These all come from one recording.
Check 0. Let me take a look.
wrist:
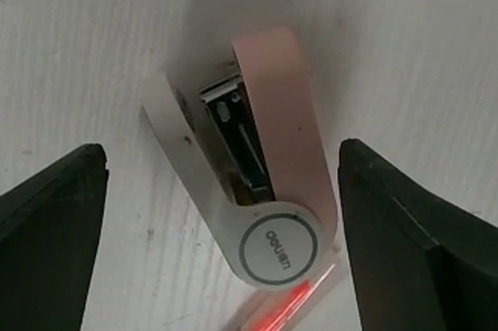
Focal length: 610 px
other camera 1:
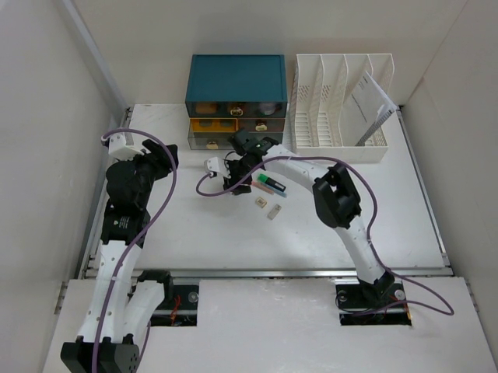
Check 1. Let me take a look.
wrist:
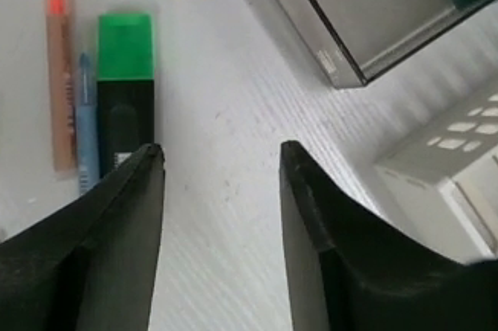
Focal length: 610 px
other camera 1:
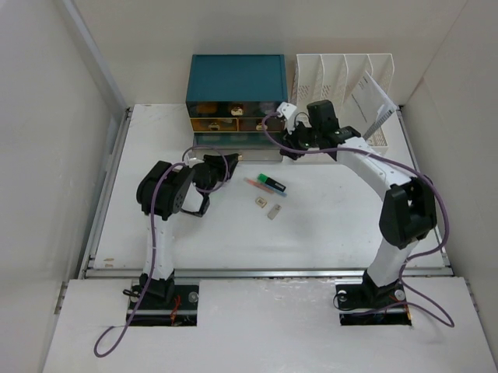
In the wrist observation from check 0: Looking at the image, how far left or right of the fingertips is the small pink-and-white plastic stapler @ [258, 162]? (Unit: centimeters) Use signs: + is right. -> 1
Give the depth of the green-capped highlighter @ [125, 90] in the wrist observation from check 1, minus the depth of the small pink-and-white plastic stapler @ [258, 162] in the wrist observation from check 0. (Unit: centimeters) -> 13
